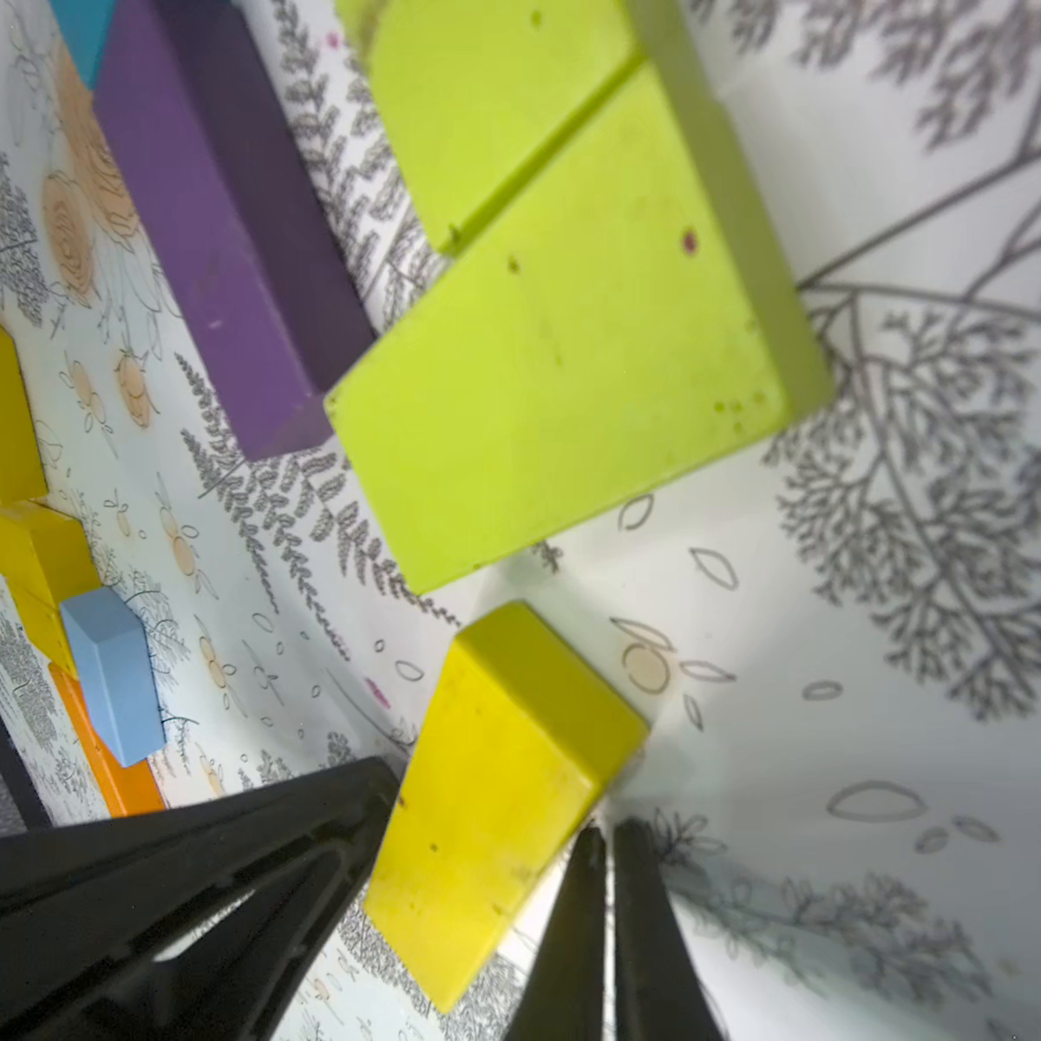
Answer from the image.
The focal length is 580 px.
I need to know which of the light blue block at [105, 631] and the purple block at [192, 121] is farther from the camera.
My answer is the light blue block.

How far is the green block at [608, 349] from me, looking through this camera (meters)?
Its depth is about 0.056 m.

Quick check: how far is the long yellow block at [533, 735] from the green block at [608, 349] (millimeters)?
They're about 51 mm apart.

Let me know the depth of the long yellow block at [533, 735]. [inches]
That's 3.2 in.

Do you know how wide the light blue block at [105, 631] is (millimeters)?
About 25 mm, judging by the image.

